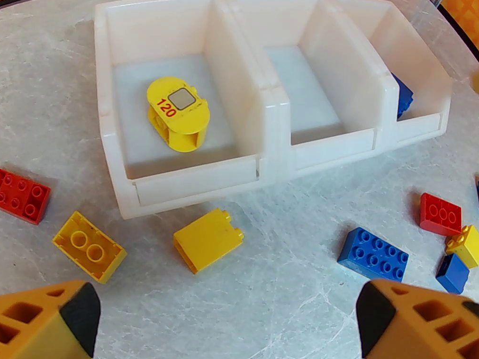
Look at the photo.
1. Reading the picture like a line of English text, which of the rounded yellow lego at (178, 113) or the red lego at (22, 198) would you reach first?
The red lego
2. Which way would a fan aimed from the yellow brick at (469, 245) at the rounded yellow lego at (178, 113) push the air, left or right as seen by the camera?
Left
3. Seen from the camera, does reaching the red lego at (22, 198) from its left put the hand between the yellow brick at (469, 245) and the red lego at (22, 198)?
No
